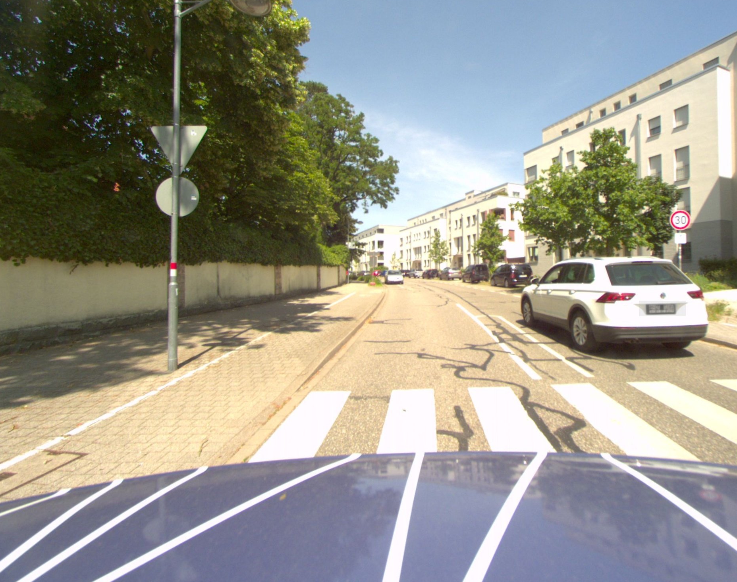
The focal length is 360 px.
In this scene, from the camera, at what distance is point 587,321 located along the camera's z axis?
5268 mm

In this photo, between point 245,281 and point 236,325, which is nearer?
point 236,325

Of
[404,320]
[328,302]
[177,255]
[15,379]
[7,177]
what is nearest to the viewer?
[15,379]

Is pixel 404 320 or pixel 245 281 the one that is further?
pixel 245 281

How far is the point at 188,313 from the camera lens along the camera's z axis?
35.8ft

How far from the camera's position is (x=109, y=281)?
8764 millimetres

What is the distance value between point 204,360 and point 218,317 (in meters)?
5.25

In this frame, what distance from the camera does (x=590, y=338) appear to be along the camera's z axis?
541 cm

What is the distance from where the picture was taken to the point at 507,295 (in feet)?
59.7

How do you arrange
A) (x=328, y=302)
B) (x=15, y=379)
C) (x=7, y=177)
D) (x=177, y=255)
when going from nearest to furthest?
(x=15, y=379), (x=7, y=177), (x=177, y=255), (x=328, y=302)

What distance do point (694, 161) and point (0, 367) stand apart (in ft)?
107

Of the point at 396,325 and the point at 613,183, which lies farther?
the point at 613,183

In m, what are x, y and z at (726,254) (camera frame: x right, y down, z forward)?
(22.84, -2.29, 19.80)

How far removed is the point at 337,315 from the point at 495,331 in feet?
17.5

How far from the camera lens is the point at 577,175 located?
12680 mm

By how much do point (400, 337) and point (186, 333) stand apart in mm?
5076

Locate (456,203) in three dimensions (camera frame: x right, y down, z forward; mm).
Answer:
(16078, -15588, 62101)

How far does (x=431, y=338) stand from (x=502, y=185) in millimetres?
48039

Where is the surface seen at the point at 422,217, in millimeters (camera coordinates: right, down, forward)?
(12038, -15719, 75494)

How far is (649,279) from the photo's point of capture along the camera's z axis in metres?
4.53

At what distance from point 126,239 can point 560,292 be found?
9429 millimetres

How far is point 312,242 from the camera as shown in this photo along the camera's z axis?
850 inches

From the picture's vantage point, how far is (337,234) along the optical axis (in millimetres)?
44864
